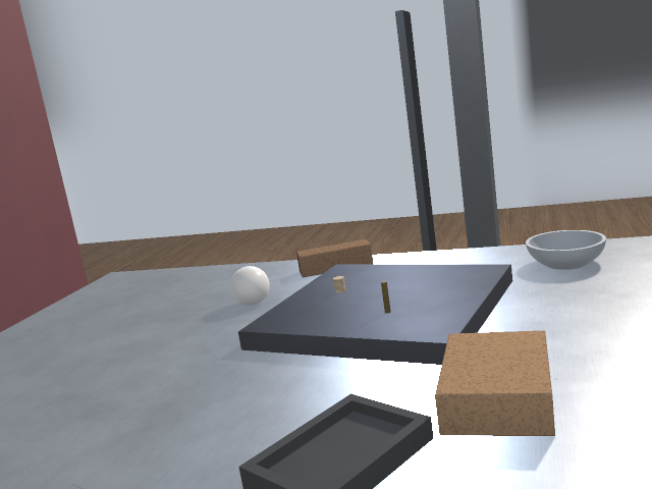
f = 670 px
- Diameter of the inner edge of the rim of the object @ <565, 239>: 3 in
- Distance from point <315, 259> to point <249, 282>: 5 in
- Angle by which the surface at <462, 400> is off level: 89 deg
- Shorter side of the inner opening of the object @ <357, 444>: 2 in
